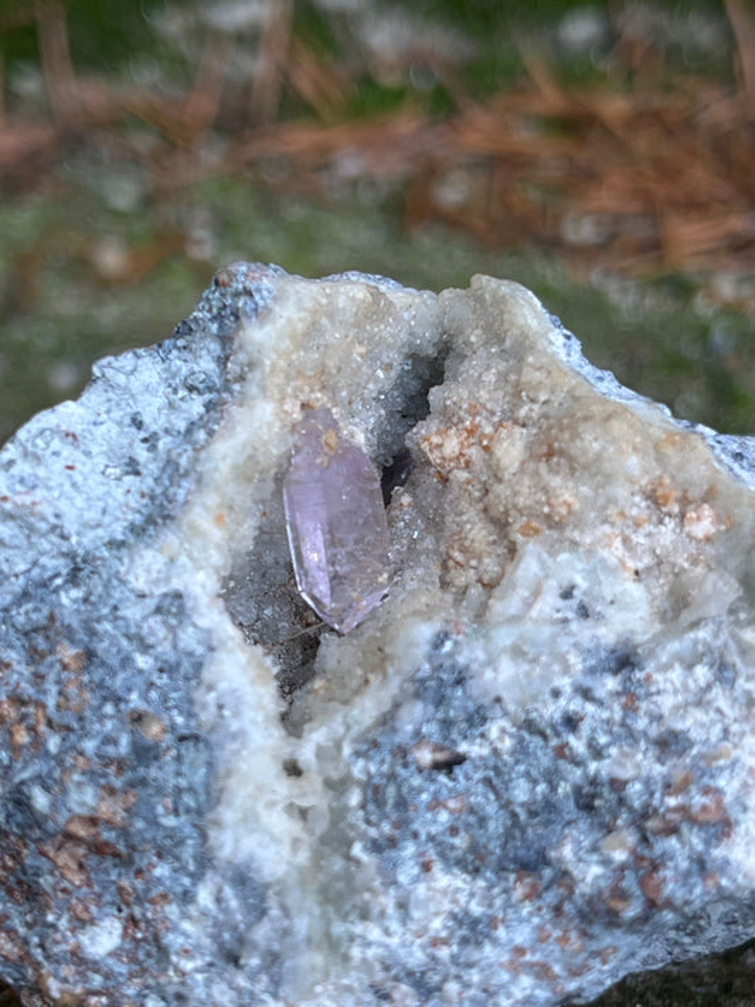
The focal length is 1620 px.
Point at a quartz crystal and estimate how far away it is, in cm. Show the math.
Position in the image: (335, 523)
Opposite edges: (318, 410), (352, 628)
Size in the image = √((352 − 318)² + (628 − 410)²) = 221 px
Real size ≈ 1.9 cm
Distance from the camera = focal length × real size / size in the image = 1620 × 1.9 / 221 = 13.9 cm
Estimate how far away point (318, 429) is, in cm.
14.0
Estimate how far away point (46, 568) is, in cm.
13.5
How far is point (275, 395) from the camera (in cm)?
13.9
